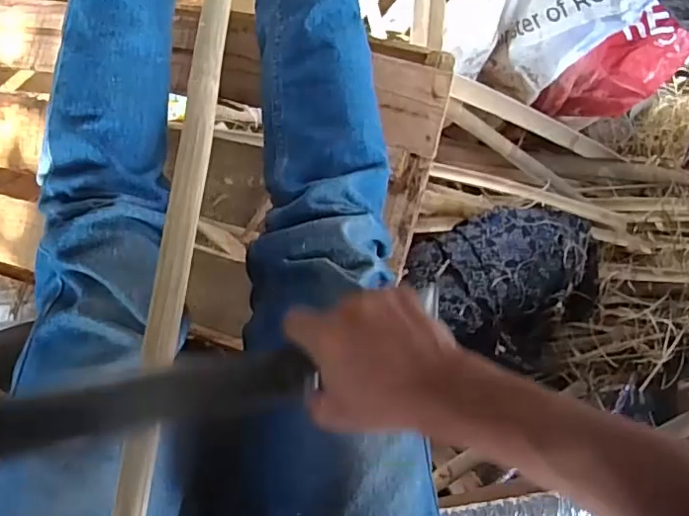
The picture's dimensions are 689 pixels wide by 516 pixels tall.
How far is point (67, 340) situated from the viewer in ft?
1.237

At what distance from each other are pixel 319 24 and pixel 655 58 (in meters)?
0.642

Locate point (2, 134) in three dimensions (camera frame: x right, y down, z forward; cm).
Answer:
(-37.2, -14.6, 59.3)

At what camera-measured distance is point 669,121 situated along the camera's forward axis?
1232 mm

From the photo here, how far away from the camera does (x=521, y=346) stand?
36.89 inches

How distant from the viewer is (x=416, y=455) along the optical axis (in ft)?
1.395

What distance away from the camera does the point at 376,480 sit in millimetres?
392

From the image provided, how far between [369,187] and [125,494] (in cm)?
30.3

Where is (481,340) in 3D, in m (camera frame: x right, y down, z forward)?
(0.199, 0.112, 0.849)

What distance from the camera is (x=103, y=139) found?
415 mm

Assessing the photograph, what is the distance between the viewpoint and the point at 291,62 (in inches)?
20.34

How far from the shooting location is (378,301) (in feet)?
1.162

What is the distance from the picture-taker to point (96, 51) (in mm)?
430

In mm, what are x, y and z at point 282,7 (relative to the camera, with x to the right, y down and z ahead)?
(-46, -232, 531)
